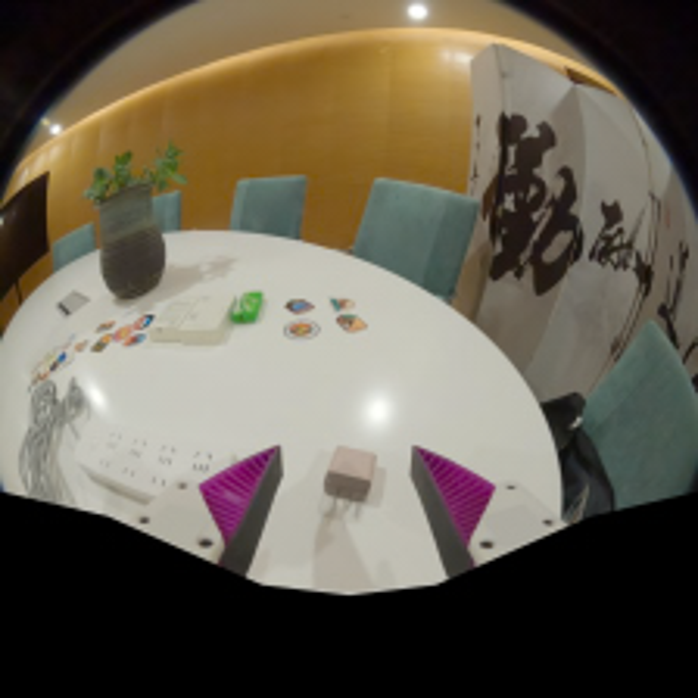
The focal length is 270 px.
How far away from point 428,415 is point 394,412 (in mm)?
42

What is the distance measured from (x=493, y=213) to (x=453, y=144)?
1.282 meters

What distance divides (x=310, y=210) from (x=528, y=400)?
2541 mm

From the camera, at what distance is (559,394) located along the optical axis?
3.190 ft

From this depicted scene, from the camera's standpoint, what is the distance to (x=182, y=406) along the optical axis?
0.292m

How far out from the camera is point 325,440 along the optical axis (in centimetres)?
27.9

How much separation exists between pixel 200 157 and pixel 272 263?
2.705 meters

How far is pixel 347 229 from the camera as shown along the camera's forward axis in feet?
7.758

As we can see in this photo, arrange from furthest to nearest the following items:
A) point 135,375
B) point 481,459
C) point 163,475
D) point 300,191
point 300,191 → point 135,375 → point 481,459 → point 163,475

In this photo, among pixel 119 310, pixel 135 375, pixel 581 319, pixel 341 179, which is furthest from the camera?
pixel 341 179

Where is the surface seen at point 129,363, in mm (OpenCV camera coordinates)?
(-366, 25, 340)

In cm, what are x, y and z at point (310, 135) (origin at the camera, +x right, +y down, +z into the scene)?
(-35.8, -193.3, 189.4)

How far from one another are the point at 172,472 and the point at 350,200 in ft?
8.099

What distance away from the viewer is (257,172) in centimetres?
220.8

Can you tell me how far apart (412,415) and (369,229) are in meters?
0.963

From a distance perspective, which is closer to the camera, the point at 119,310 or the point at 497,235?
the point at 119,310

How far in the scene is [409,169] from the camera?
6.045ft

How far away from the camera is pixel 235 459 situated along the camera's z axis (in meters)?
0.226

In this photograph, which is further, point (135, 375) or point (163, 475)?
point (135, 375)

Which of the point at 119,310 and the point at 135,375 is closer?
the point at 135,375

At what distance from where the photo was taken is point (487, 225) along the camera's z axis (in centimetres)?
93.9

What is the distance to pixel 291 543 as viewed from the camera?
186 mm

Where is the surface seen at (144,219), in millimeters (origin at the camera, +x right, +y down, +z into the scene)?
(-481, -302, 444)
